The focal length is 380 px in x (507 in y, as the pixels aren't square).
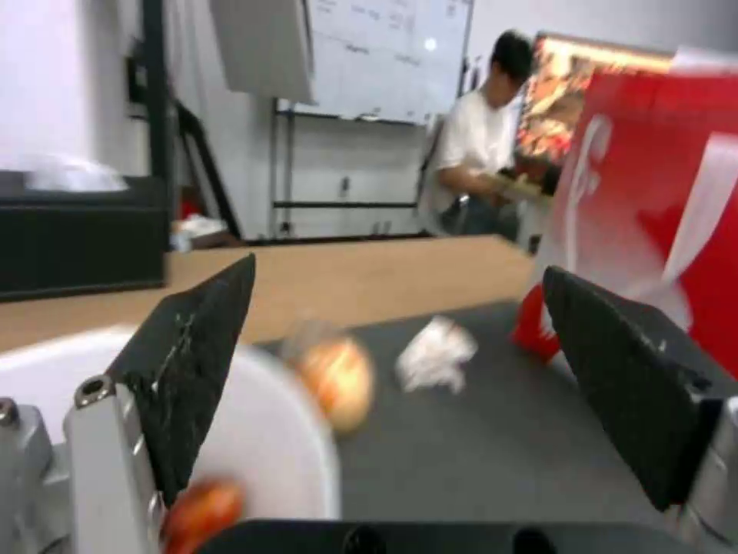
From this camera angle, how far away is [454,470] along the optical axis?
346mm

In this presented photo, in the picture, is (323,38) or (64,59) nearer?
(64,59)

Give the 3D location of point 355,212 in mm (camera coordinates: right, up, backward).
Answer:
(-115, 439, -3315)

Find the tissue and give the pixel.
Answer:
[433,353]

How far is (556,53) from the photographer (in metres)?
1.473

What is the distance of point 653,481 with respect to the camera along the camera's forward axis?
0.267 ft

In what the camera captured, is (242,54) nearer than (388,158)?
Yes

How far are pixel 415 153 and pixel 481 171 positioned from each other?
54.21 inches

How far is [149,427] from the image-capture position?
76 mm

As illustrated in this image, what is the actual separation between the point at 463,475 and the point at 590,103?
0.988 feet

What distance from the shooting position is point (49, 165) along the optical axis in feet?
1.572

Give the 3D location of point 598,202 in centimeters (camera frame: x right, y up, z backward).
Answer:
(23.1, 5.8, -37.5)

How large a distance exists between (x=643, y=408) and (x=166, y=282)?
1.920 ft

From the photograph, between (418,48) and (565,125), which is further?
(418,48)

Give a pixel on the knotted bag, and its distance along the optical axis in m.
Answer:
(339, 380), 0.340 m

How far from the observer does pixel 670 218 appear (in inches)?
12.35

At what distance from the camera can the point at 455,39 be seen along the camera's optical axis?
3.303 meters

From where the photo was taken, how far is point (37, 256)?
1.481 ft

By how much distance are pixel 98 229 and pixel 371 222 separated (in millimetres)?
2984
